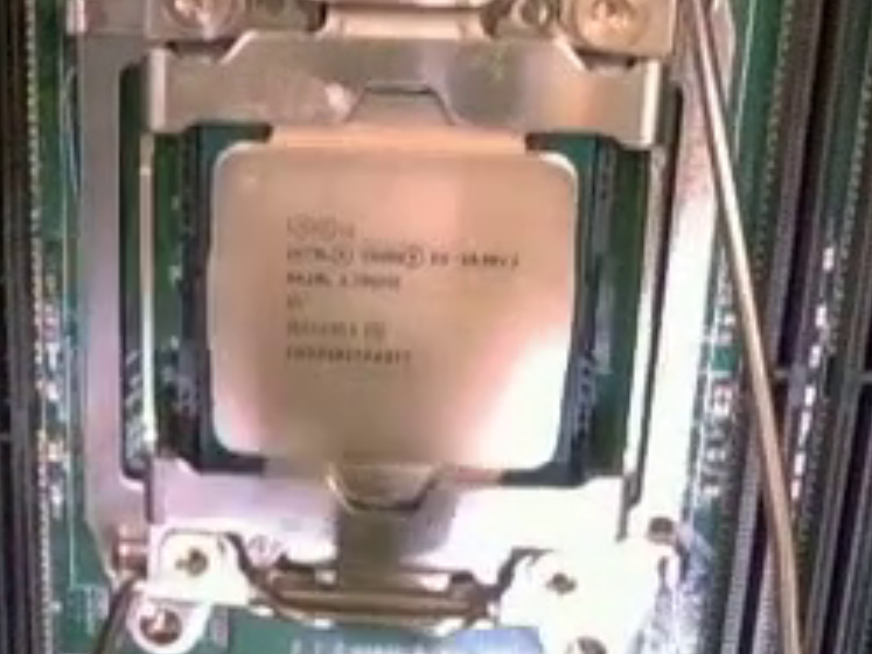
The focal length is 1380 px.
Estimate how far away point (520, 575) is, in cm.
17.4
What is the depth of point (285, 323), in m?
0.16
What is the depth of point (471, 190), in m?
0.16
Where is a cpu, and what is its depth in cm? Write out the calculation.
Pixel: (397, 313)
Edges: (206, 295), (574, 308)
Apparent size = √((574 - 206)² + (308 - 295)²) = 368 px
Physical size ≈ 4.3 cm
Distance from the camera = focal length · physical size / apparent size = 1380 · 4.3 / 368 = 16.1 cm
